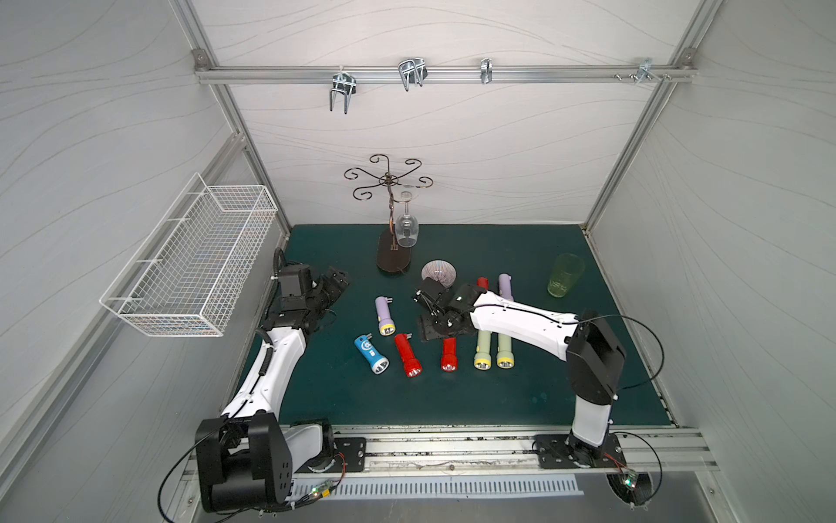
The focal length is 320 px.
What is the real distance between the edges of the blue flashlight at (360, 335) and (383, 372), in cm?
12.2
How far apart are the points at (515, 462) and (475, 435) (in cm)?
10.4
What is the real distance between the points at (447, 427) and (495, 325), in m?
0.410
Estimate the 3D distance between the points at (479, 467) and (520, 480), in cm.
9.3
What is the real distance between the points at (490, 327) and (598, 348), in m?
0.175
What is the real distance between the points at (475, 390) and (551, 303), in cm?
39.3
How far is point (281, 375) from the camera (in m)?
0.497
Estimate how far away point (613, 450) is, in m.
0.753
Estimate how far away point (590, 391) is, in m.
0.490
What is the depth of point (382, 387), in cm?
86.9
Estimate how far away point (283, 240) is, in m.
1.260
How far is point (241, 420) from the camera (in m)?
0.419
